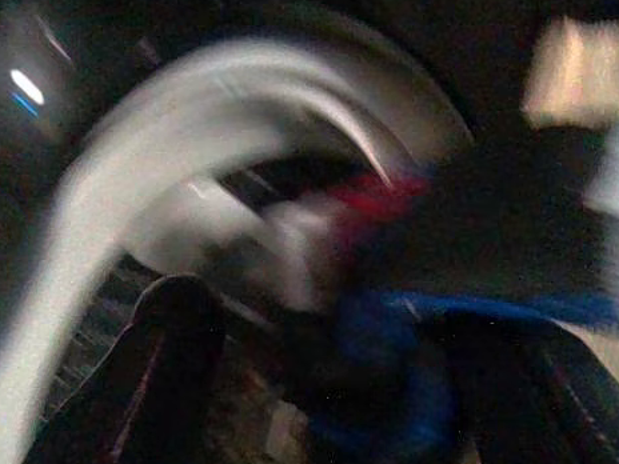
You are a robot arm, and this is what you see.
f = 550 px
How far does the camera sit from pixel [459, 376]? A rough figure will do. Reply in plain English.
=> Estimated at 0.09 metres.
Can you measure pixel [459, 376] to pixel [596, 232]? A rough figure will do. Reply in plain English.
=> Looks like 0.03 metres.
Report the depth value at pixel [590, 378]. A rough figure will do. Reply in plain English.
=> About 0.07 metres from the camera.
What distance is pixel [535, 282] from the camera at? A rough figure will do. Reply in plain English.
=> It's roughly 0.07 metres from the lens.
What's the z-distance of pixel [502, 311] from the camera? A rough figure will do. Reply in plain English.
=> Looks like 0.08 metres.
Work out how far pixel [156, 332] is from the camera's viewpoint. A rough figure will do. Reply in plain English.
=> The camera is 0.08 metres from pixel [156, 332].
